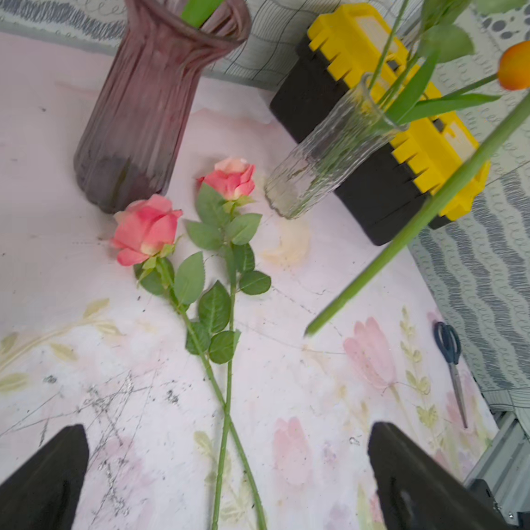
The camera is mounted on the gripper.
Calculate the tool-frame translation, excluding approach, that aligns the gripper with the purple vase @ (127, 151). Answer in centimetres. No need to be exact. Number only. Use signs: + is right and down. -9, -5
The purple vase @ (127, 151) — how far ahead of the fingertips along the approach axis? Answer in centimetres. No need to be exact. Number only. 23
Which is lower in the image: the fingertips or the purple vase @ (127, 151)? the fingertips
